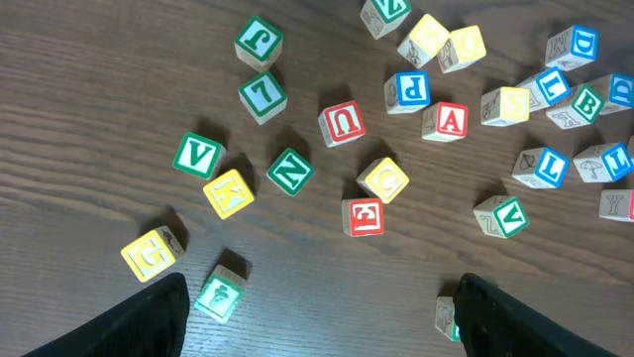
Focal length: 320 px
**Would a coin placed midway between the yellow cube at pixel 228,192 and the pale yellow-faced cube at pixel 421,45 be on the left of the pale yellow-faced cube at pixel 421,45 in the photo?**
Yes

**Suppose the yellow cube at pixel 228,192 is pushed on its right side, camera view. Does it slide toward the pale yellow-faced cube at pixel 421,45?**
No

